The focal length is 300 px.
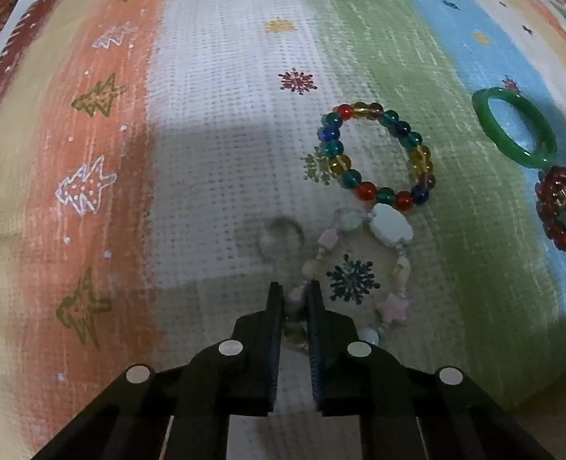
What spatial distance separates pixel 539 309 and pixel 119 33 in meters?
0.362

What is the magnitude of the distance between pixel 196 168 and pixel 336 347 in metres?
0.108

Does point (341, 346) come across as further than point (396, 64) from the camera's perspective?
No

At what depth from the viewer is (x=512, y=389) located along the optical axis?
108 mm

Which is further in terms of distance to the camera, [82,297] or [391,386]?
[82,297]

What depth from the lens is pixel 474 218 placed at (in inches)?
5.45

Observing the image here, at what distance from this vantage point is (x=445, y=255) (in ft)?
0.431

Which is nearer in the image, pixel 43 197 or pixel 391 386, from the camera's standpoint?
pixel 391 386

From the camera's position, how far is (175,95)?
0.520 feet

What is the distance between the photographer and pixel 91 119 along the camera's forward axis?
0.506 ft

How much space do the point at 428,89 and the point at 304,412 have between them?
0.663 ft

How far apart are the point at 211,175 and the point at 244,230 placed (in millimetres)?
34

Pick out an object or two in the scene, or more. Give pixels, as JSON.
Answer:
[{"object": "pastel charm bracelet", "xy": [356, 269]}]

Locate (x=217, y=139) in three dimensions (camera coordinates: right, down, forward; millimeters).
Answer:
(-35, -47, 149)

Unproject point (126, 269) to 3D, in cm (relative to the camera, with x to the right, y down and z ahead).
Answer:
(-7.4, 1.9, 12.6)

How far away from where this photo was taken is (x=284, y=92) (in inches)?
6.31

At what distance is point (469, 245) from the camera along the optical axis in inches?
5.25

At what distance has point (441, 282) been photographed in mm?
127
